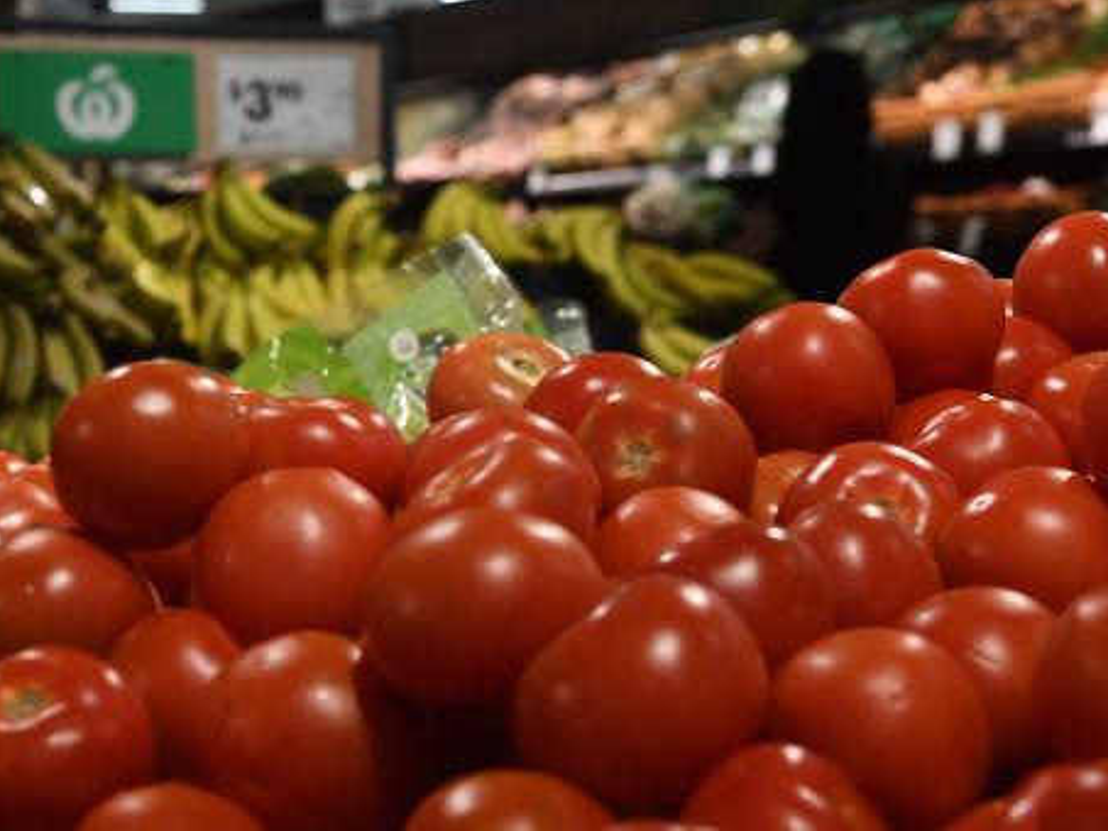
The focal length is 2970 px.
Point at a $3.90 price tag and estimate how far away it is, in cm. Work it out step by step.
Location: (287, 103)
Endpoints: (216, 103), (355, 106)
Apparent size = sqrt((355 - 216)^2 + (106 - 103)^2) = 139 px
Actual size ≈ 20.4 cm
Distance = focal length * actual size / apparent size = 2970 * 20.4 / 139 = 435.9 cm
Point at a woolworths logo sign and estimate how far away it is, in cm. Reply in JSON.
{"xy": [96, 101], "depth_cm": 419.9}
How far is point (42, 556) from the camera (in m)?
2.157
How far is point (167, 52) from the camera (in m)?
4.227
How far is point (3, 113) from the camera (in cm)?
414.5
